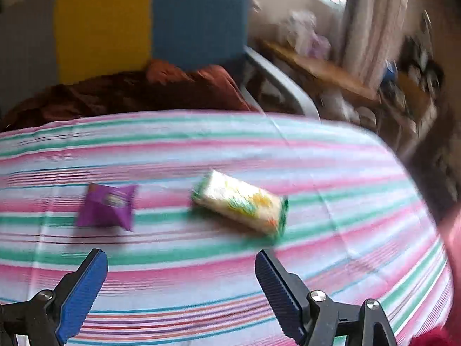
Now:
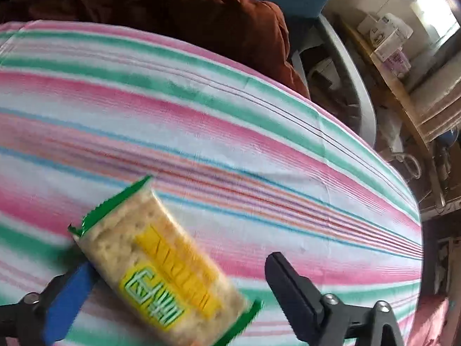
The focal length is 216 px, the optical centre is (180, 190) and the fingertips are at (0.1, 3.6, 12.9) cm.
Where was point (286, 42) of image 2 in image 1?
[236, 89]
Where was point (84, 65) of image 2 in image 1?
[144, 134]
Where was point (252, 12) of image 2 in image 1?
[213, 81]
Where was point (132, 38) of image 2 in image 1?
[158, 116]
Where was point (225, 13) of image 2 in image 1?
[197, 87]
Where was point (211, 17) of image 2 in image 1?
[189, 92]
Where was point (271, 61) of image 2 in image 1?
[235, 104]
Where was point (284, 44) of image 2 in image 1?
[236, 91]
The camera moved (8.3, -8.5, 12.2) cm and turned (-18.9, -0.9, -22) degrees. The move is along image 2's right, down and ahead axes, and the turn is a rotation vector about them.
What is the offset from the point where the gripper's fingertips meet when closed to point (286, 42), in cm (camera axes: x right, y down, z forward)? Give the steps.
Same point in image 1: (236, 89)
Lens distortion: too large to triangulate
Depth by eye: about 17.6 cm
Right of the camera: about 11.7 cm
Down from the camera: about -16.4 cm
Offset = (right, down, depth) - fingertips = (11.7, -16.4, 17.6) - (0.1, 3.6, 12.9) = (11.6, -20.0, 4.7) cm
If I closed now, would that point be between the fingertips? no
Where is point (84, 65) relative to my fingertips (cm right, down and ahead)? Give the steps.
Same point in image 1: (144, 134)
Lens distortion: too large to triangulate
Depth by eye: about 14.1 cm
Right of the camera: about -7.9 cm
Down from the camera: about -10.1 cm
Offset = (right, down, depth) - fingertips = (-7.9, -10.1, 14.1) - (0.1, 3.6, 12.9) = (-8.0, -13.7, 1.2) cm
If I closed now, would that point be between the fingertips? no
